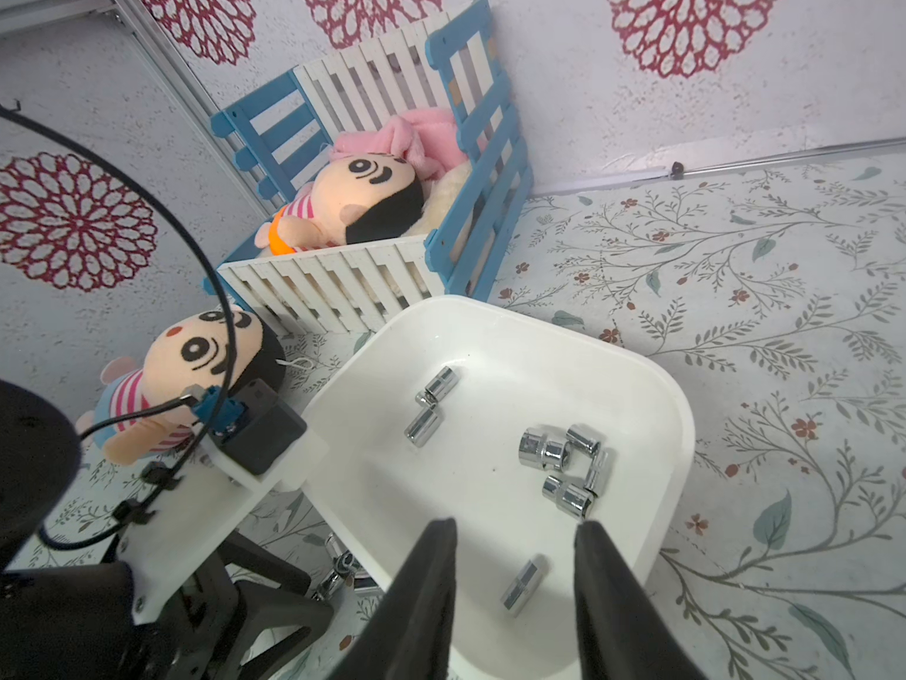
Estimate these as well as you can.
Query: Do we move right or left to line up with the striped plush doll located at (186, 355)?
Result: Left
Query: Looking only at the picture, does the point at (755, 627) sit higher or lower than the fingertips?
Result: Lower
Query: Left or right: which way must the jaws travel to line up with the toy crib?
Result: Left
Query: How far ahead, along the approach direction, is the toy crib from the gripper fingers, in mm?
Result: 316 millimeters
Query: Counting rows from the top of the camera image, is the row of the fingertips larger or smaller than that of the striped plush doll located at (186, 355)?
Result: Larger
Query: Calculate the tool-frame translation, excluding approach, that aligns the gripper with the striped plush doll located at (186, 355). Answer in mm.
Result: 288 millimeters to the left, 92 millimeters down
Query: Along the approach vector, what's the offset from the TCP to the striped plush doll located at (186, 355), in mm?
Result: 232 millimeters
